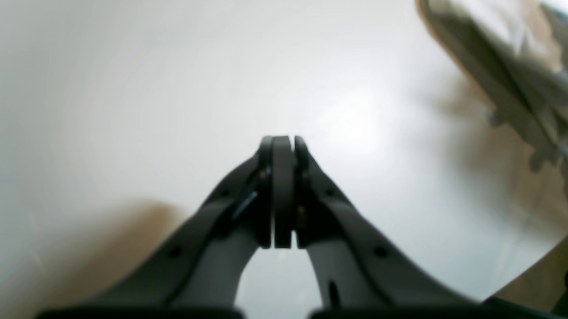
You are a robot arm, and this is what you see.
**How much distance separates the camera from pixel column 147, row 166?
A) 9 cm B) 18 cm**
B

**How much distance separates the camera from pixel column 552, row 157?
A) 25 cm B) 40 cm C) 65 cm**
A

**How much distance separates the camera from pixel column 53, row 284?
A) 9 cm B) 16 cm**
B

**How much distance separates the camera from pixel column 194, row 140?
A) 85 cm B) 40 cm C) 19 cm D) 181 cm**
C

